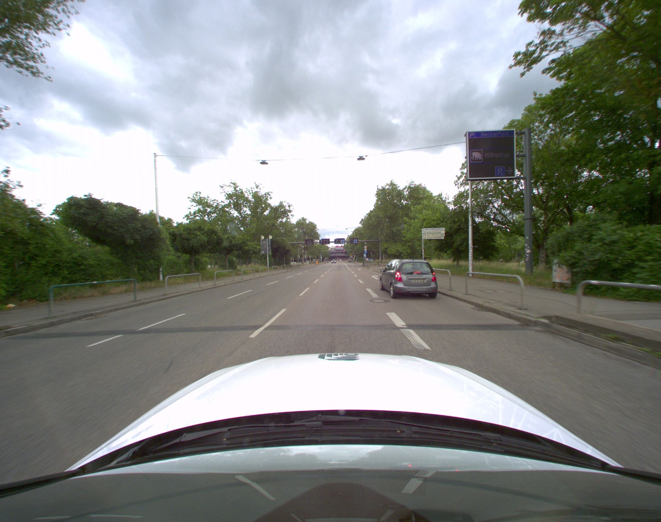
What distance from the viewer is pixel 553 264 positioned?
1045cm

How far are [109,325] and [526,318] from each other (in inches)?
424

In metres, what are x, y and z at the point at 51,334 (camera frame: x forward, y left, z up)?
(6.06, 6.94, -1.81)

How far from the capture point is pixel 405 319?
6408 mm

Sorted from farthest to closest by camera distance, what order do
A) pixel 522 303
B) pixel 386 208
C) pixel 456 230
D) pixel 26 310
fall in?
pixel 386 208, pixel 456 230, pixel 26 310, pixel 522 303

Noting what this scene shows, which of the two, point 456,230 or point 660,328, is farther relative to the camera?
point 456,230

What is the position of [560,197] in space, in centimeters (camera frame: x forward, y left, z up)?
(1657, -1509, 412)

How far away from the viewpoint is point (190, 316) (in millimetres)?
7405

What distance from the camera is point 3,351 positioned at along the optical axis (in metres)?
4.85

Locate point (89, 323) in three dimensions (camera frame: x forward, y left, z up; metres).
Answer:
(7.10, 7.07, -1.83)

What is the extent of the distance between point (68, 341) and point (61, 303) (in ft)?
21.6

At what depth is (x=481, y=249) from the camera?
2085 cm

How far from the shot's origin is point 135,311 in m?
8.80

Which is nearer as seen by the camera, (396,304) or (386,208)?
(396,304)

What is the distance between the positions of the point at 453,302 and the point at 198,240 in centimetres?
1884

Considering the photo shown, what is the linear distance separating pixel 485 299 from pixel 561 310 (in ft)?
6.91

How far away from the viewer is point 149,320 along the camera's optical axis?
7164 millimetres

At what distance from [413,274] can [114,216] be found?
47.7 feet

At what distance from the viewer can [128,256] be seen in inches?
578

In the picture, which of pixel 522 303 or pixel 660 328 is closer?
pixel 660 328

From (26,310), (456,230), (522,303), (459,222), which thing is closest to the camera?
(522,303)

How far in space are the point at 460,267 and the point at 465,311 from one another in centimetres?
1371

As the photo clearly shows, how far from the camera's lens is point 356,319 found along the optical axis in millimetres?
6341
